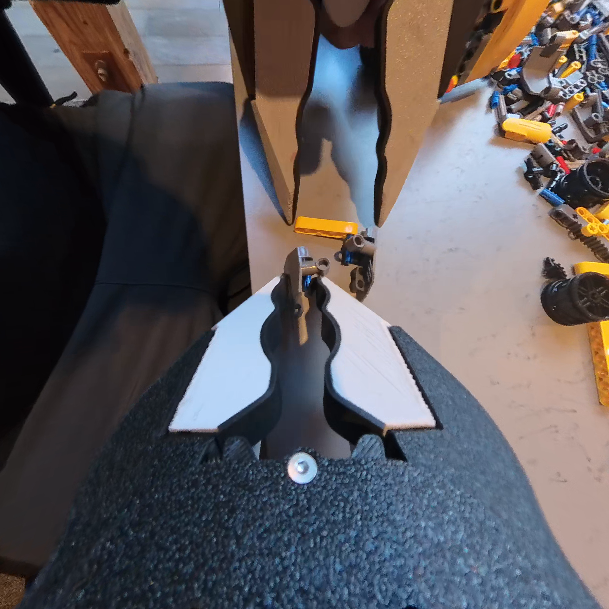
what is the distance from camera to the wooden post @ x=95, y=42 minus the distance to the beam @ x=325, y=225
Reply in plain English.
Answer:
59.4 cm farther.
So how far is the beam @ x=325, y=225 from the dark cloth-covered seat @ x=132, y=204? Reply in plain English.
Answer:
About 19.8 cm, straight-line.
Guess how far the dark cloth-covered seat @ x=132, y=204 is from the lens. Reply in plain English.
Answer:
24.1 cm, roughly.
